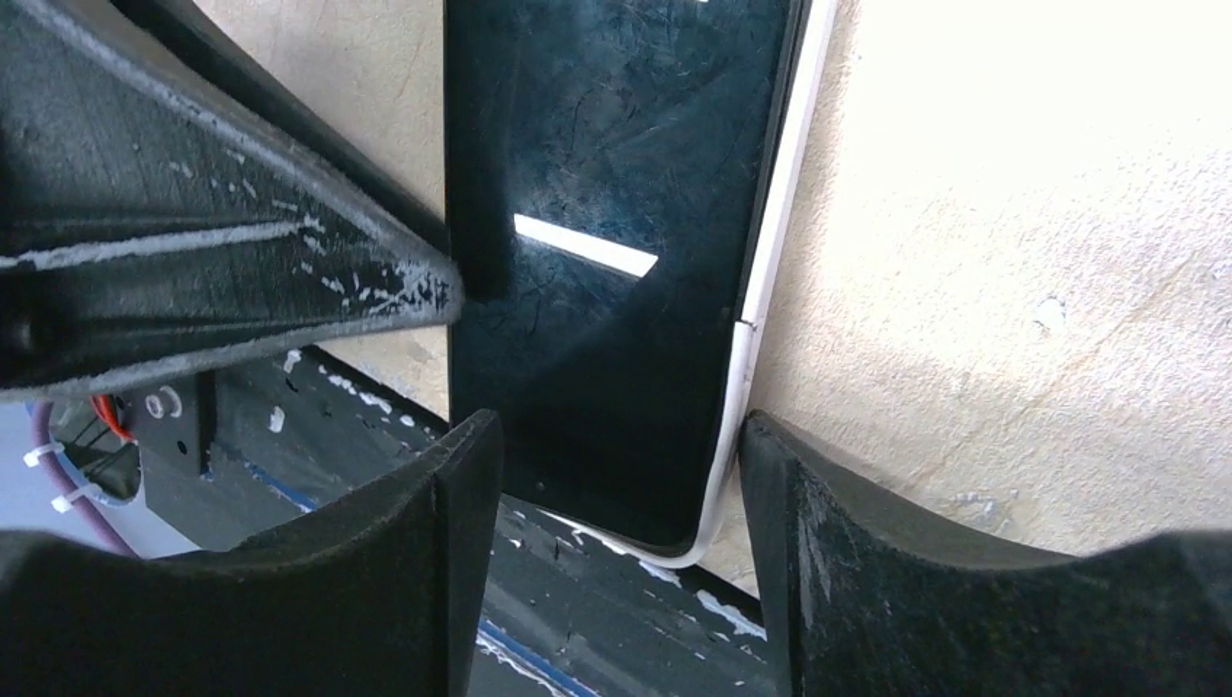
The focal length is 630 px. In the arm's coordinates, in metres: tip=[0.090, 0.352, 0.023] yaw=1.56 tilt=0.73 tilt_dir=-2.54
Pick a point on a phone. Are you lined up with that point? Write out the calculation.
Phone: at (631, 102)
Going straight down, the gripper lands at: (623, 421)
Gap right in the image ≈ 0.003 m
Gap up in the image ≈ 0.071 m
Image right, in the arm's axes = (cos(yaw), sin(yaw)) = (cos(1.56), sin(1.56)) = (0.011, 1.000)
Image up, in the arm's axes = (-sin(yaw), cos(yaw)) = (-1.000, 0.011)
Move = gap right × image right + gap up × image up = 0.003 × (0.011, 1.000) + 0.071 × (-1.000, 0.011) = (-0.071, 0.004) m
Goal = tip + move = (0.090, 0.352) + (-0.071, 0.004) = (0.019, 0.356) m
Distance to move = √((-0.071)² + 0.004²) = 0.071 m
Lined up (within 0.02 m)? 0.071 ≥ 0.02, so no
